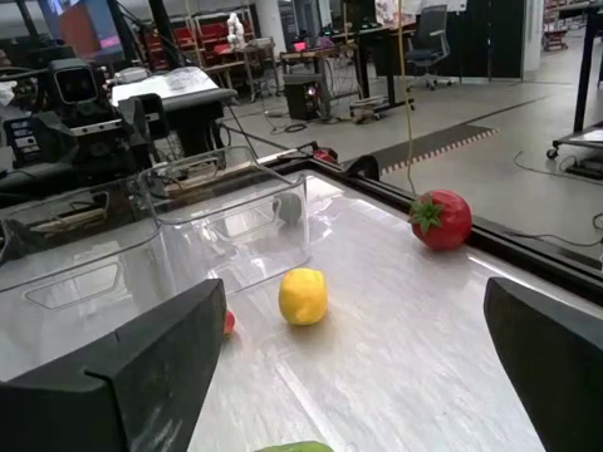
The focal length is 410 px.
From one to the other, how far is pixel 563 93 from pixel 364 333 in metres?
5.380

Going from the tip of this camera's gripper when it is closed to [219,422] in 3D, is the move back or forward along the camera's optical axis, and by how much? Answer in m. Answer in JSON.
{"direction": "forward", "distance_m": 0.202}

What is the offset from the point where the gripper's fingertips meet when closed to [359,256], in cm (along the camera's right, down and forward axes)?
(5.7, 1.9, 38.7)

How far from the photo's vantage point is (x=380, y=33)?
4.868 metres

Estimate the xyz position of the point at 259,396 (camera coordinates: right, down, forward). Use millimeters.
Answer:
(-34, 137, 327)

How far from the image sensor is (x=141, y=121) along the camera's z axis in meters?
0.534

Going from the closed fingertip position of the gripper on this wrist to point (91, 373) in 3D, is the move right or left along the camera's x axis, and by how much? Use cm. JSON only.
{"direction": "left", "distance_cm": 4.6}

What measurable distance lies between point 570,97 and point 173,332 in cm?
545.0

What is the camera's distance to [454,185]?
281.9 centimetres

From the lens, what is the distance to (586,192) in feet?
7.840

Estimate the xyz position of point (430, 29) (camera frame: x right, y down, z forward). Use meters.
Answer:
(1.870, -2.852, 5.788)

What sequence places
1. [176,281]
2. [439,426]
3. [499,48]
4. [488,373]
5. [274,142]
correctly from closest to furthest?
[439,426]
[488,373]
[176,281]
[274,142]
[499,48]

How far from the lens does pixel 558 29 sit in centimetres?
648.5

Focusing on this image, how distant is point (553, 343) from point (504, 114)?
15.641ft

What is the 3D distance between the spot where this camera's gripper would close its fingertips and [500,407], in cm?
23.6

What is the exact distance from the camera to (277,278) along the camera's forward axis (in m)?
0.485

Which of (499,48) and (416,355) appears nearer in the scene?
(416,355)

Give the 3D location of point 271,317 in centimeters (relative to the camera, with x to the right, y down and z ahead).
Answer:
(-3.0, 9.3, 41.8)

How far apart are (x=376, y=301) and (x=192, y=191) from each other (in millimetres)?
497

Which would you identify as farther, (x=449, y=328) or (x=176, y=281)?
(x=176, y=281)

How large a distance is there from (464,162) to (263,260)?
304.0 centimetres

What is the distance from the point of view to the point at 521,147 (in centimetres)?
325.5

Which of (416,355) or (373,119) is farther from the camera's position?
(373,119)

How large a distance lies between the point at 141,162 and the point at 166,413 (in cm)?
68.2

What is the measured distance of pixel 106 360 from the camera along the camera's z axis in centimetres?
6.4

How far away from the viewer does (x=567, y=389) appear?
0.074 metres

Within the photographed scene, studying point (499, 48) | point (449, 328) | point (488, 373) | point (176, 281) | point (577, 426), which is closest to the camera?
point (577, 426)
